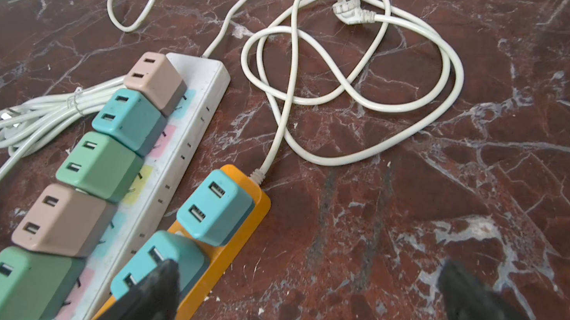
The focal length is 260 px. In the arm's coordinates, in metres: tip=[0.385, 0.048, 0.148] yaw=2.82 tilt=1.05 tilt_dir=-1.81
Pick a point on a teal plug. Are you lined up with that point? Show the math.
Teal plug: at (211, 214)
Going straight down, the gripper lands at: (326, 290)
Gap right in the image ≈ -0.070 m
Gap up in the image ≈ 0.038 m
Image right, in the arm's axes = (cos(yaw), sin(yaw)) = (cos(2.82), sin(2.82)) = (-0.949, 0.316)
Image up, in the arm's axes = (-sin(yaw), cos(yaw)) = (-0.316, -0.949)
Move = gap right * image right + gap up * image up = -0.070 * (-0.949, 0.316) + 0.038 * (-0.316, -0.949) = (0.054, -0.058) m
Goal = tip + move = (0.385, 0.048) + (0.054, -0.058) = (0.439, -0.010) m
Distance to move = sqrt(0.054^2 + (-0.058)^2) = 0.079 m
Lined up (within 0.02 m)? 0.079 >= 0.02, so no
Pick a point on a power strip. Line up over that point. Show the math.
Power strip: at (143, 205)
Going straight down, the gripper lands at: (326, 290)
Gap right in the image ≈ -0.157 m
Gap up in the image ≈ 0.061 m
Image right, in the arm's axes = (cos(yaw), sin(yaw)) = (cos(2.82), sin(2.82)) = (-0.949, 0.316)
Image up, in the arm's axes = (-sin(yaw), cos(yaw)) = (-0.316, -0.949)
Move = gap right * image right + gap up * image up = -0.157 * (-0.949, 0.316) + 0.061 * (-0.316, -0.949) = (0.130, -0.108) m
Goal = tip + move = (0.385, 0.048) + (0.130, -0.108) = (0.515, -0.060) m
Distance to move = sqrt(0.130^2 + (-0.108)^2) = 0.169 m
Lined up before the move (within 0.02 m)? 0.169 >= 0.02, so no
